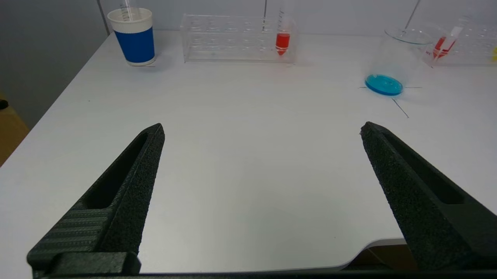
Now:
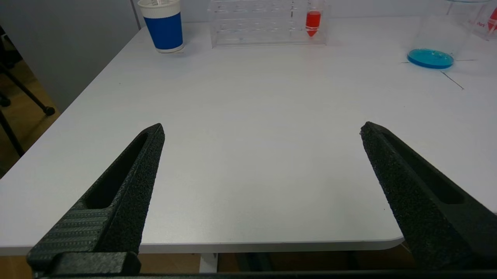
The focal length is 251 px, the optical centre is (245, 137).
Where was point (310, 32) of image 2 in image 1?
[279, 52]
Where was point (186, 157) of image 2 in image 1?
[158, 185]
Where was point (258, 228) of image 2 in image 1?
[225, 257]
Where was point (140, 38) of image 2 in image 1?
[109, 47]
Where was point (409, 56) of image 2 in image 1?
[366, 81]
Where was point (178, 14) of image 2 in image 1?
[150, 29]
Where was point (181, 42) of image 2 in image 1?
[152, 56]
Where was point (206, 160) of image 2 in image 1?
[178, 188]
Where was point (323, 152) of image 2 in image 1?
[286, 180]
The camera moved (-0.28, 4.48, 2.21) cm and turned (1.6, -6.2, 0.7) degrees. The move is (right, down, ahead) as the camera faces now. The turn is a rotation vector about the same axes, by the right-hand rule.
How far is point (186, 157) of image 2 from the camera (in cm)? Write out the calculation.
In image 1: (158, 185)
Lens distortion: small
Corrected for the turn = (158, 185) rotated by (-1.6, 6.2, -0.7) degrees = (188, 192)
Shift in y = 192 − 157 = 35 px
Pixels from centre = 192 − 137 = 55 px
Depth = (focal length × move down − pixels from centre × move ahead) / shift = (251 × 4.48 − 55 × 2.21) / 35 = (1124.48 − 121.55) / 35 = 1002.93 / 35 = 28.7 cm
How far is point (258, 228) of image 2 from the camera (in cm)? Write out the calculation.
In image 1: (225, 257)
Lens distortion: small
Corrected for the turn = (225, 257) rotated by (-1.6, 6.2, -0.7) degrees = (254, 265)
Shift in y = 265 − 228 = 37 px
Pixels from centre = 265 − 137 = 128 px
Depth = (focal length × move down − pixels from centre × move ahead) / shift = (251 × 4.48 − 128 × 2.21) / 37 = (1124.48 − 282.88) / 37 = 841.6 / 37 = 22.7 cm
